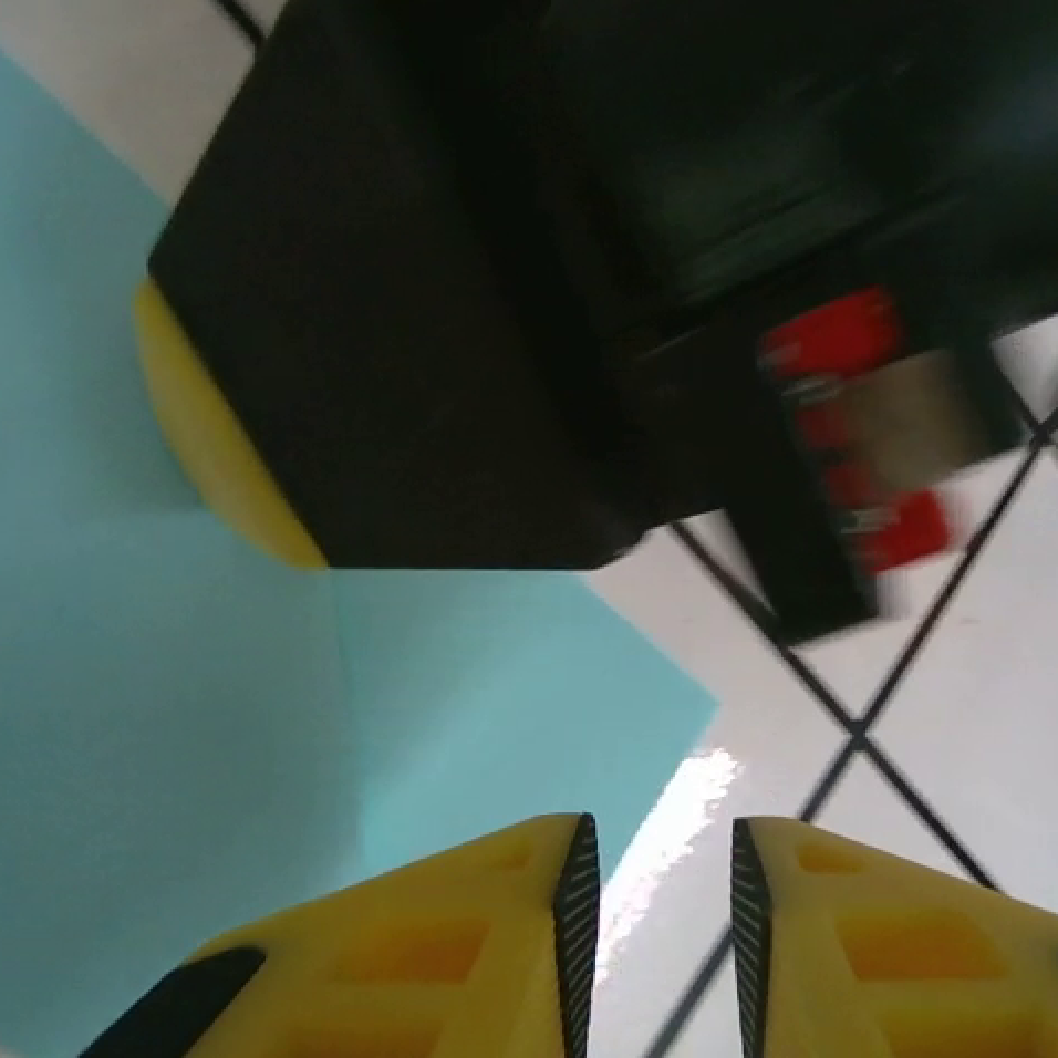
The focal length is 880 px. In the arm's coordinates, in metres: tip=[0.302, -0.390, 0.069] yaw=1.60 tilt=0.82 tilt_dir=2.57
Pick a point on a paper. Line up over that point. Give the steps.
Paper: at (171, 731)
Spot straight below the gripper: (487, 805)
Gap right in the image ≈ -0.046 m
Gap up in the image ≈ 0.012 m
Image right, in the arm's axes = (cos(yaw), sin(yaw)) = (cos(1.60), sin(1.60)) = (-0.029, 1.000)
Image up, in the arm's axes = (-sin(yaw), cos(yaw)) = (-1.000, -0.029)
Move = gap right × image right + gap up × image up = -0.046 × (-0.029, 1.000) + 0.012 × (-1.000, -0.029) = (-0.011, -0.046) m
Goal = tip + move = (0.302, -0.390) + (-0.011, -0.046) = (0.291, -0.436) m
Distance to move = √((-0.011)² + (-0.046)²) = 0.047 m
Already lined up (within 0.02 m)? 0.047 ≥ 0.02, so no
